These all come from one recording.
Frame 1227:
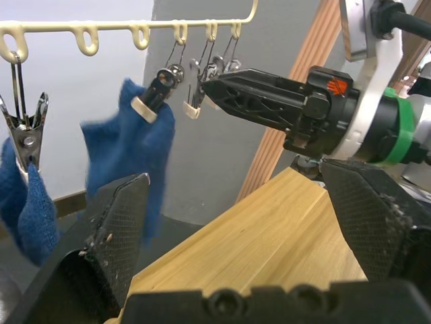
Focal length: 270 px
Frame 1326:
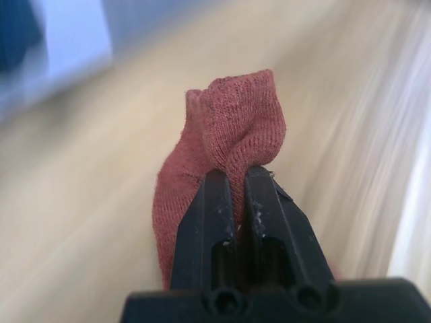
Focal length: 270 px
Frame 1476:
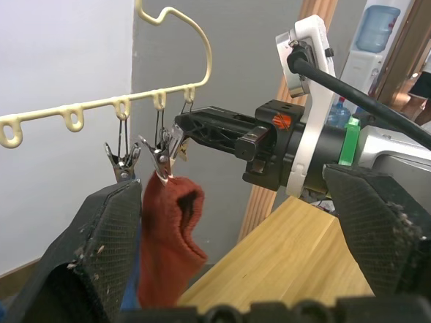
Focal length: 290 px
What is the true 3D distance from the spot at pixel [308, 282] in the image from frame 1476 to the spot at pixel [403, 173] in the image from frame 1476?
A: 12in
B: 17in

A

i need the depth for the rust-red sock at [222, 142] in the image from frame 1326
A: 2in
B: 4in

B

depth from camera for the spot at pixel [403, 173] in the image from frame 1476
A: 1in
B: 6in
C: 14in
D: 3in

B

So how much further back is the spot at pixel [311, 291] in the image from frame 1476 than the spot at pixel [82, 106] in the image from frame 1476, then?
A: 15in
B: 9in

B

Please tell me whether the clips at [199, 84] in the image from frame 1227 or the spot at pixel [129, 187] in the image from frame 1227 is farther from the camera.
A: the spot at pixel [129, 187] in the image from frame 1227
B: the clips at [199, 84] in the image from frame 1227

B

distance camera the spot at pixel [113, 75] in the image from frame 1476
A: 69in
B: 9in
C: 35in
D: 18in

C

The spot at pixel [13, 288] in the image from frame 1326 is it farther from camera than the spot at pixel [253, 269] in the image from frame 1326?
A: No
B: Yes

B

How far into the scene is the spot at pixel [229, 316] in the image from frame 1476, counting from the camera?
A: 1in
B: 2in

B

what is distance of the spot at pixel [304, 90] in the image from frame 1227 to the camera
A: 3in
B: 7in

B

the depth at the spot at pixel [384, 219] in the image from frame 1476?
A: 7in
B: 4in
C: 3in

C

